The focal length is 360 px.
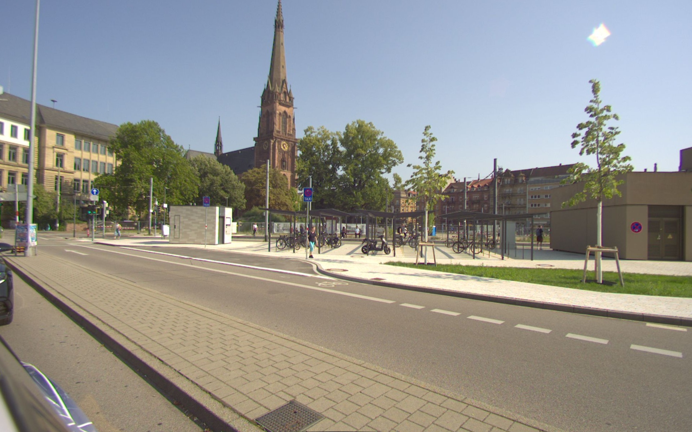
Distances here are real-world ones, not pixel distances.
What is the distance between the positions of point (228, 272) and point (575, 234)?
75.0 ft

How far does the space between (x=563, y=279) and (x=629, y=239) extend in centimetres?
1015

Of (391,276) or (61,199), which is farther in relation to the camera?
(61,199)

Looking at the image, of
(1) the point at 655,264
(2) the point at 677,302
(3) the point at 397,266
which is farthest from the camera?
(1) the point at 655,264

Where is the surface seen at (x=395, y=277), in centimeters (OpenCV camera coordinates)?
(165, 181, 1075)

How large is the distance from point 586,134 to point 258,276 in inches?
421

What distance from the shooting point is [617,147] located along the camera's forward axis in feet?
34.7

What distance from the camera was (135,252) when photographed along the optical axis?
20.6 meters

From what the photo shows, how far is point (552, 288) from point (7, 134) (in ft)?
280

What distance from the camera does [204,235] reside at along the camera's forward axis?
26609 millimetres

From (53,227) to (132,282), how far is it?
221 feet

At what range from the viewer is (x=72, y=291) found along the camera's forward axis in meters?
7.11

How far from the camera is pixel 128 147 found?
67.0m

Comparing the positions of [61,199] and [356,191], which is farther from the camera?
[61,199]

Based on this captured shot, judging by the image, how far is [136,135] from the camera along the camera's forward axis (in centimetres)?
6547

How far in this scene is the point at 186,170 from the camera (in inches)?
2811

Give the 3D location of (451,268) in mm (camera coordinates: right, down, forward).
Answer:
(4747, 2228, 15426)

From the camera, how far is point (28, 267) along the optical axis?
1097 centimetres

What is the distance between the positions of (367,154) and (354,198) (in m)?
8.49

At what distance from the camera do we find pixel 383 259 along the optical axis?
19.3 metres

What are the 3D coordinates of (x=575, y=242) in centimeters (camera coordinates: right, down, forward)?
(1571, 183, 2402)

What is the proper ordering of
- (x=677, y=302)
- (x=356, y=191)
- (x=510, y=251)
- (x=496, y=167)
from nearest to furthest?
1. (x=677, y=302)
2. (x=510, y=251)
3. (x=496, y=167)
4. (x=356, y=191)

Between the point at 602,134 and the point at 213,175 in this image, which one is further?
the point at 213,175
